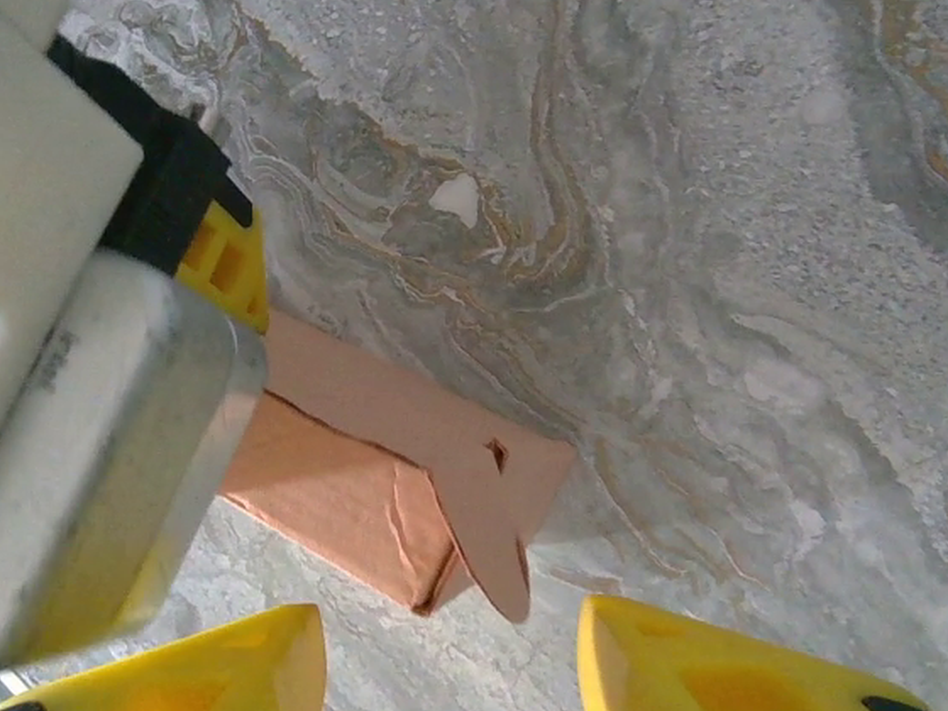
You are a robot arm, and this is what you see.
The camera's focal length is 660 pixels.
Along the camera's viewing axis, the paper box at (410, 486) is fifteen centimetres out.
